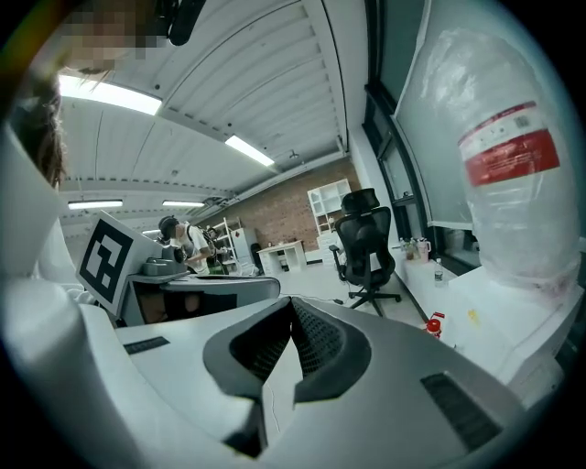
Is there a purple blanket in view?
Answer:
No
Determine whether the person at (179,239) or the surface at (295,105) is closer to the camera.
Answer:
person at (179,239)
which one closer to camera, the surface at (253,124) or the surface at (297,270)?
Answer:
surface at (253,124)
